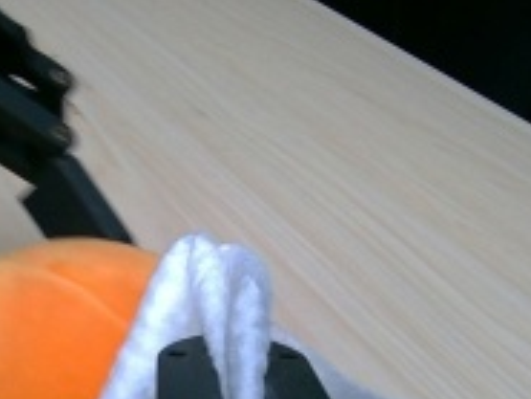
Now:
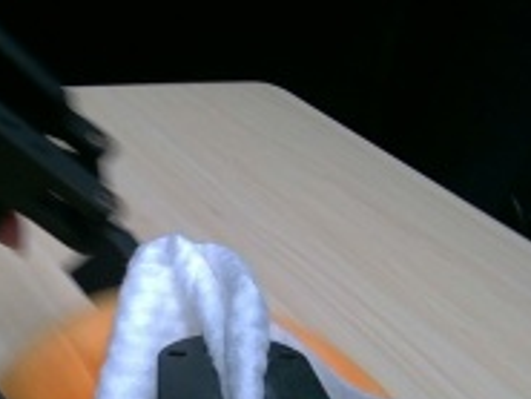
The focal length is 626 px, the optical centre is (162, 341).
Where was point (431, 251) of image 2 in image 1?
[431, 143]
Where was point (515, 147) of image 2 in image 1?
out of view
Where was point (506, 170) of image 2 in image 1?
out of view
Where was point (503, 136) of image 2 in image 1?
out of view
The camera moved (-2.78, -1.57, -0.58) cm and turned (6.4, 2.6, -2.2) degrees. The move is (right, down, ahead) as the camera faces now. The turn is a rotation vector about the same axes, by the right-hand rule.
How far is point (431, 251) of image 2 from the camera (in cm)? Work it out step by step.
Same point in image 1: (431, 143)
Lens distortion: small
Without the rotation = (431, 143) rotated by (-6.4, -2.6, 2.2) degrees = (397, 230)
Shift in x = 397 - 431 = -34 px
Pixels from centre = 397 - 162 = 235 px
Depth = (focal length · move right - pixels from centre · move ahead) / shift = (626 · (-2.78) - 235 · (-0.58)) / (-34) = (-1740.28 - (-136.3)) / (-34) = -1603.98 / (-34) = 47.2 cm
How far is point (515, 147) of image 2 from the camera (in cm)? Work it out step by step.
Same point in image 1: out of view, so can't triangulate
Depth by eye ≈ 148.9 cm
